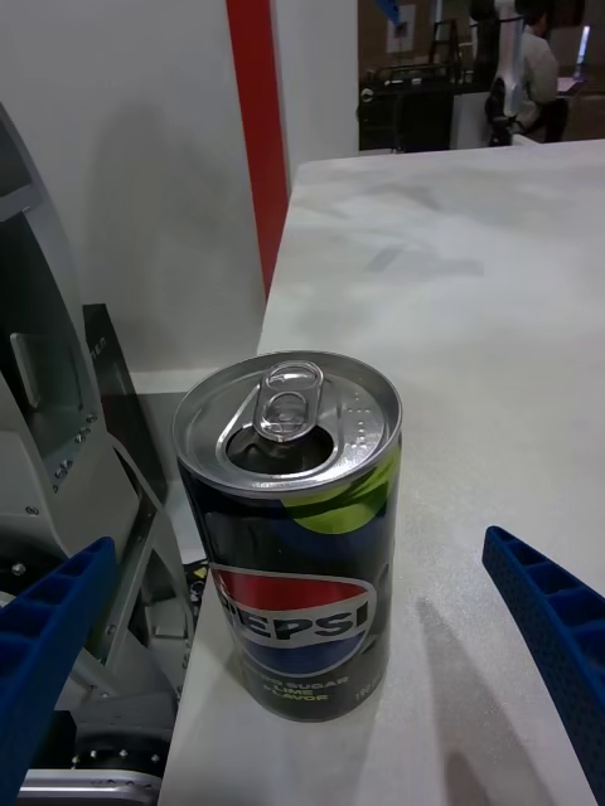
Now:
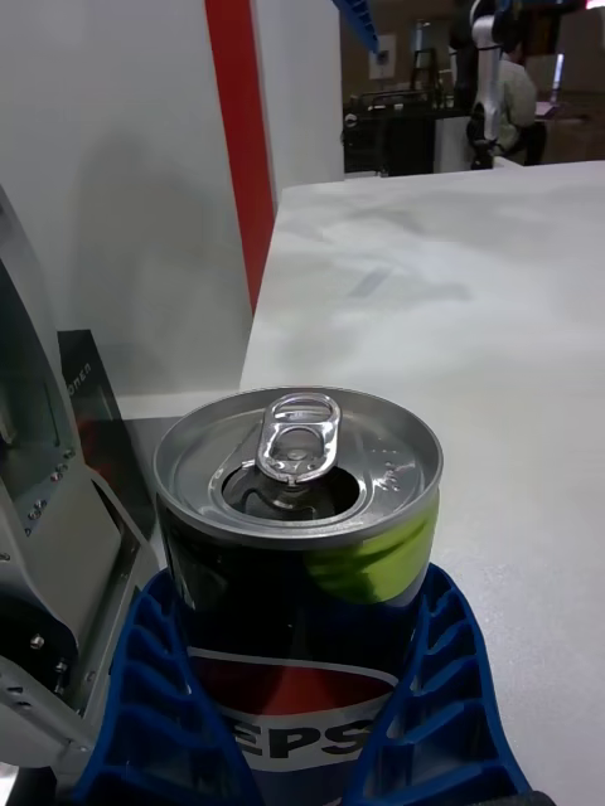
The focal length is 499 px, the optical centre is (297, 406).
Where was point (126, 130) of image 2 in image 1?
[142, 103]
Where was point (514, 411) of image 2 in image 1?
[523, 381]
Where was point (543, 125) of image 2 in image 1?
[565, 101]
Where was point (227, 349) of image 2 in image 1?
[240, 326]
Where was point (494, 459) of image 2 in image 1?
[502, 424]
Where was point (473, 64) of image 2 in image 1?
[494, 37]
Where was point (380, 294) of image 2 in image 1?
[394, 268]
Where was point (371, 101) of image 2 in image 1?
[388, 75]
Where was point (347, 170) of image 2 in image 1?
[362, 147]
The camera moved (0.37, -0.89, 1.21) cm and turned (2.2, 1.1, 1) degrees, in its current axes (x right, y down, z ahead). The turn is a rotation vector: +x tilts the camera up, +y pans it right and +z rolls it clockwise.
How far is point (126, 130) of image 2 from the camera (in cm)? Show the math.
Match in image 1: (142, 103)
Lens distortion: small
Without the rotation = (142, 103) rotated by (-2.2, -1.1, -1) degrees = (130, 130)
Disparity in x = 130 - 126 = 4 px, too small to triangulate
Estimated depth ≈ 91.6 cm
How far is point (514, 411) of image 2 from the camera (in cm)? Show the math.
Match in image 1: (523, 381)
Lens distortion: small
Without the rotation = (523, 381) rotated by (-2.2, -1.1, -1) degrees = (511, 396)
Disparity in y = 396 - 411 = -15 px
Pixels from centre = 396 - 406 = -10 px
Depth = (focal length × move down - pixels from centre × move ahead) / disparity = (499 × (-0.89) - (-10) × 1.21) / (-15) = (-444.11 - (-12.1)) / (-15) = -432.01 / (-15) = 28.8 cm
